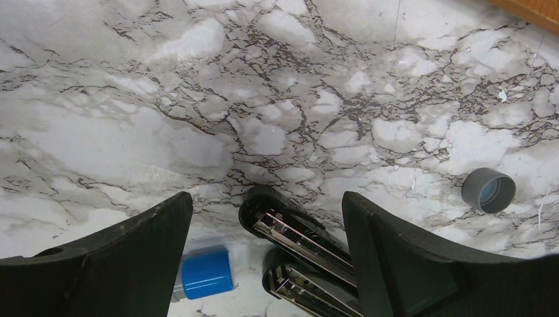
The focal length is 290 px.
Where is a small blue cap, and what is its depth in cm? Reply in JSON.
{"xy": [206, 269], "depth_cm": 18.8}
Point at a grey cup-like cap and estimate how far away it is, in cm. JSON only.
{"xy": [490, 187], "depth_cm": 22.4}
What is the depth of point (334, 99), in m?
0.186
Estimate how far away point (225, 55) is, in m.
0.168
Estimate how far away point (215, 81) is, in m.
0.172
